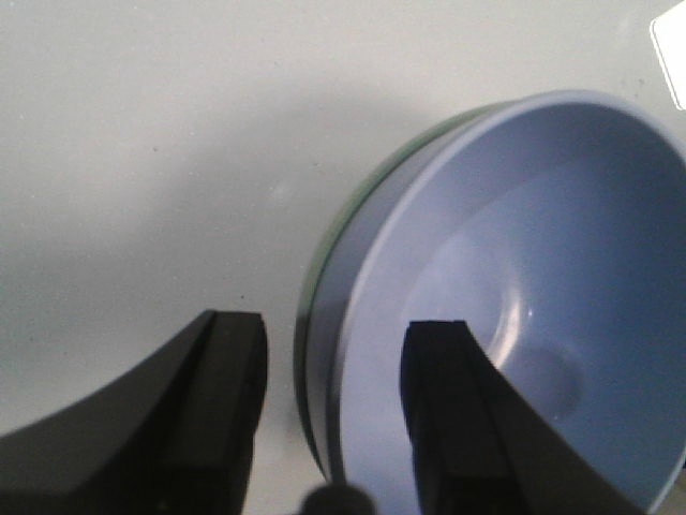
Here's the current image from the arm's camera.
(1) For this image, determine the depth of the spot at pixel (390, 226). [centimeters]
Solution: ~10.8 cm
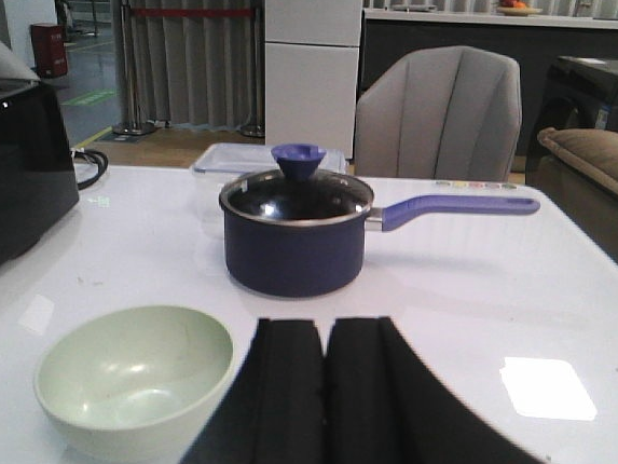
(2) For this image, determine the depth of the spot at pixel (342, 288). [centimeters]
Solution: ~59.4 cm
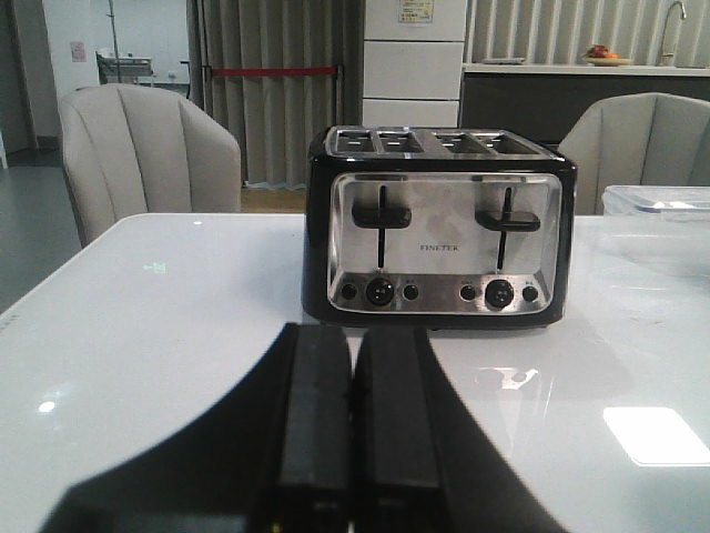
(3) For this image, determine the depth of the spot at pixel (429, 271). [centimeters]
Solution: ~52.7 cm
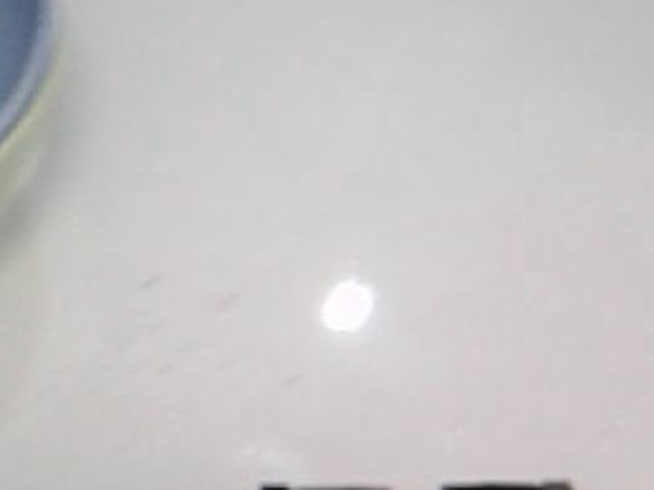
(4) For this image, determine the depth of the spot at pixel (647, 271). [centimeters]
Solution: ~37.2 cm
